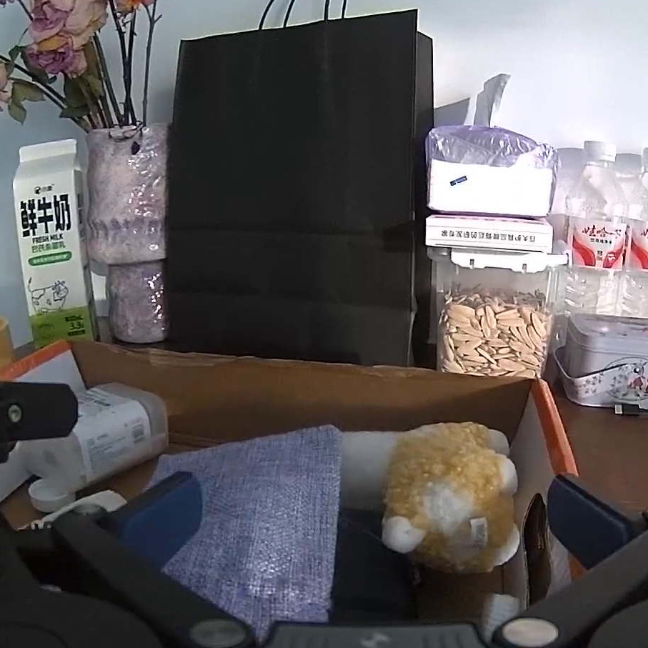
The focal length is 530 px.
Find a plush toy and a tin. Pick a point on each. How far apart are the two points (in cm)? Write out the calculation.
Plush toy: at (447, 501), depth ≈ 19.6 cm
Tin: at (626, 359), depth ≈ 40.9 cm
Gap in the image plane ≈ 18.8 cm
Depth gap = 40.9 - 19.6 = 21.3 cm
Total distance = √(gap in the image plane² + depth gap²) = √(18.8² + 21.3²) = 28.4 cm
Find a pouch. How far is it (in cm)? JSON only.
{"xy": [261, 509], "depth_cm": 19.8}
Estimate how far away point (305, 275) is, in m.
0.480
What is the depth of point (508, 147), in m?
0.383
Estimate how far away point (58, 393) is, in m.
0.156
